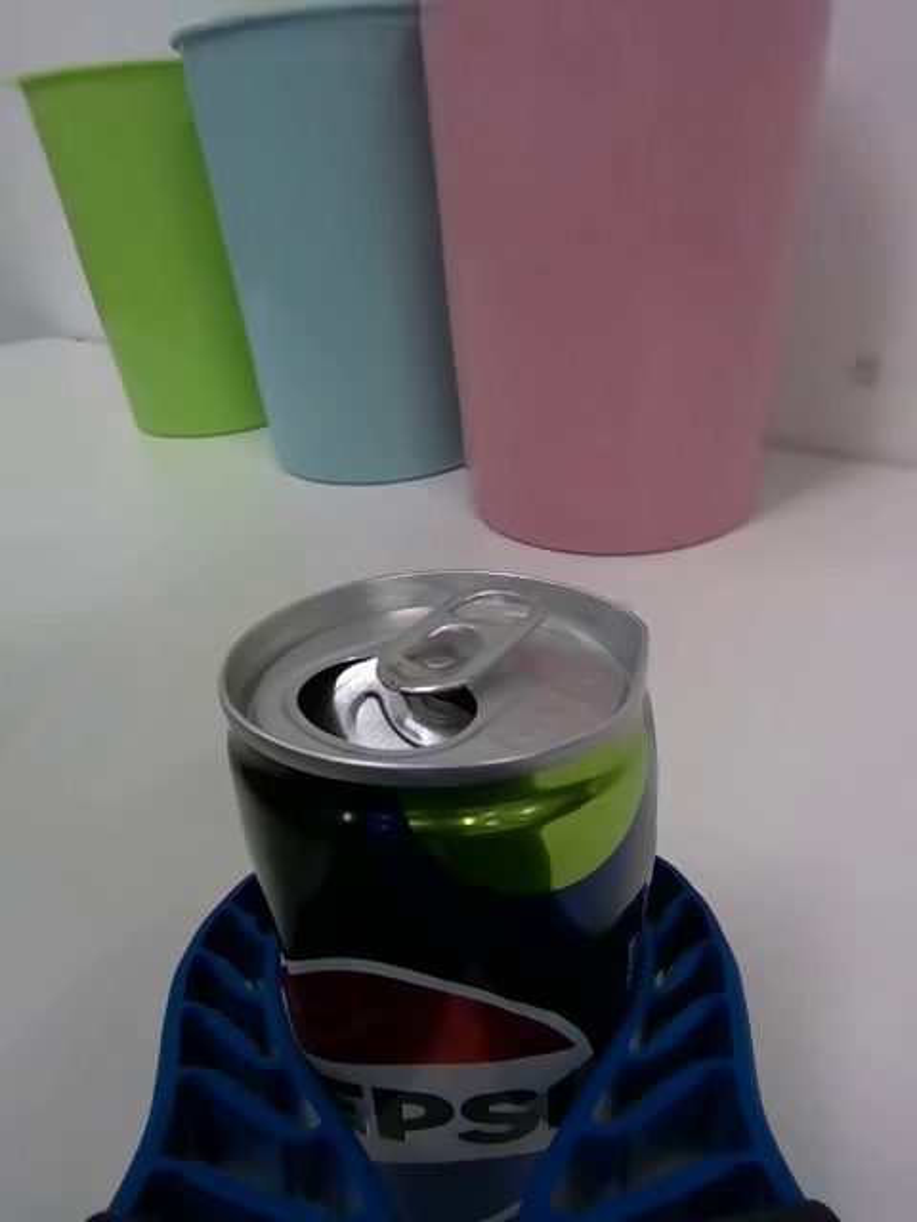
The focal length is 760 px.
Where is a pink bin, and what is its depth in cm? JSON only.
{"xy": [623, 268], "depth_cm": 27.8}
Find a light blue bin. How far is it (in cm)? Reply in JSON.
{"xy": [323, 241], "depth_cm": 37.0}
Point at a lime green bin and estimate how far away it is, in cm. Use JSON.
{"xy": [144, 241], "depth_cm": 47.2}
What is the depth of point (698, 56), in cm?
24.1
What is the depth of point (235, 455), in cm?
50.6
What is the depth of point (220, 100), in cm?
34.9
